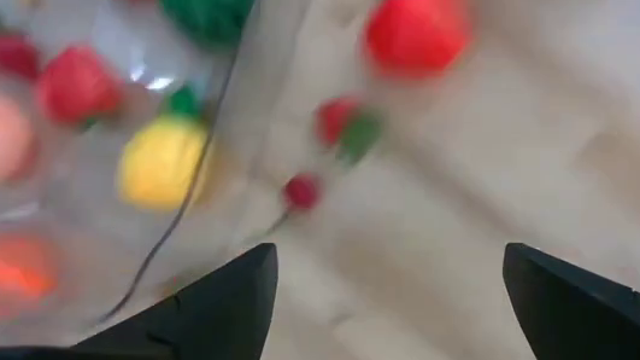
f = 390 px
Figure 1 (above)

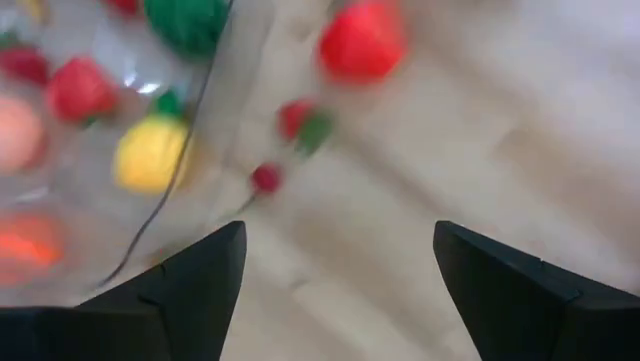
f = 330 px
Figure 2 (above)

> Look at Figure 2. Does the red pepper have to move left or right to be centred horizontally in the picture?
right
